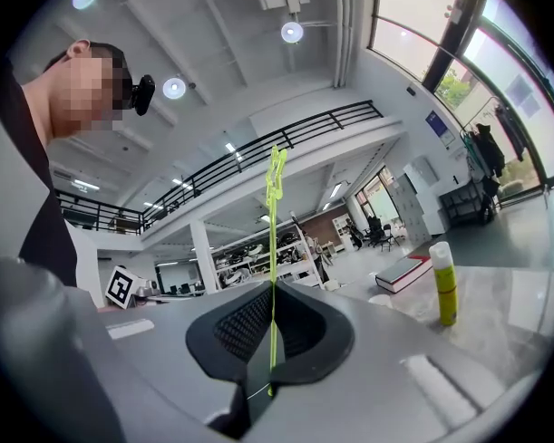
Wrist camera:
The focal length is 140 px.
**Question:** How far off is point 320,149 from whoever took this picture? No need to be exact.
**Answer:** about 98in

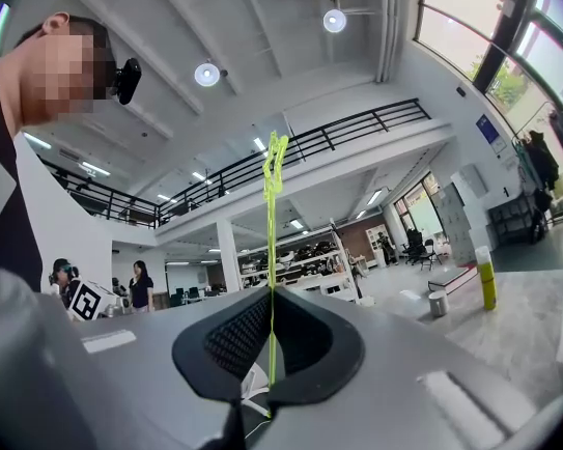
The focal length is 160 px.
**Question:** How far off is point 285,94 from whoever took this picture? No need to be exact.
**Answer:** about 141in

